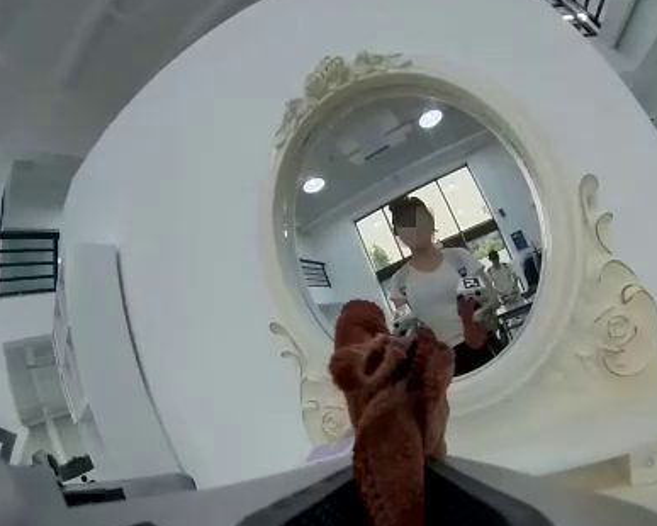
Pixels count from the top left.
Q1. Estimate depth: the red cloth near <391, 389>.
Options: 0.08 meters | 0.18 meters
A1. 0.08 meters

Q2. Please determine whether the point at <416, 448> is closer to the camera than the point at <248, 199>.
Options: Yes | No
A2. Yes

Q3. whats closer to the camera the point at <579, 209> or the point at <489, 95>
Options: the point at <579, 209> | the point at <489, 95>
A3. the point at <579, 209>

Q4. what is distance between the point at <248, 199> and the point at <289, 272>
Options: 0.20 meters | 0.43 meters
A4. 0.20 meters

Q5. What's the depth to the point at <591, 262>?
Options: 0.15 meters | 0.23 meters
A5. 0.23 meters

